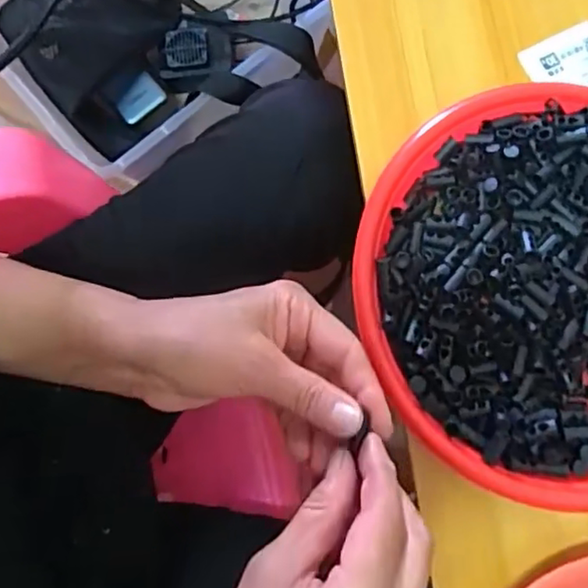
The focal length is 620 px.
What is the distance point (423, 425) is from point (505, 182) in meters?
0.150

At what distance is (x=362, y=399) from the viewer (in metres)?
0.308

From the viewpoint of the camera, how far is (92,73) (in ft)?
2.108

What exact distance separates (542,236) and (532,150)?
0.054m

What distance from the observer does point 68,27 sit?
0.625 metres

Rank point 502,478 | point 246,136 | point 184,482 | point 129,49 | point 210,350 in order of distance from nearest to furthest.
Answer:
point 210,350, point 502,478, point 246,136, point 184,482, point 129,49

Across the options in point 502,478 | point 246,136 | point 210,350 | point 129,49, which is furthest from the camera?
point 129,49

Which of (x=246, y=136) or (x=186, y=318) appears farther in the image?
(x=246, y=136)

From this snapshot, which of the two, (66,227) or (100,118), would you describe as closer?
(66,227)

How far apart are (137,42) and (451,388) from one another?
492 millimetres

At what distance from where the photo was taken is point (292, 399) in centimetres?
30.3

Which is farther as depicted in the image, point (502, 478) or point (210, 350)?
point (502, 478)

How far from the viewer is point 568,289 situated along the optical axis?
0.356 metres

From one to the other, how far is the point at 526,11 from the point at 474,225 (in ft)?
0.602

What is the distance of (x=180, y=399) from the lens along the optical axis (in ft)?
1.050

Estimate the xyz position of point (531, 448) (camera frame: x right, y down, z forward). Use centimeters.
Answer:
(13.3, 8.4, 35.2)

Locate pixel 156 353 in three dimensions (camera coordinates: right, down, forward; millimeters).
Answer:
(-62, 25, 302)

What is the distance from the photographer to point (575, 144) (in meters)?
0.360

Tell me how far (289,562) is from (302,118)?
290 millimetres

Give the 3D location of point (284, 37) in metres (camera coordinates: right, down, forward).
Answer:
(-0.009, -0.234, 0.538)

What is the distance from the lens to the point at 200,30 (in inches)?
25.14

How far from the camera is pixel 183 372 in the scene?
0.992 feet

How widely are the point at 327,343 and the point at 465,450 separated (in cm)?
10.2
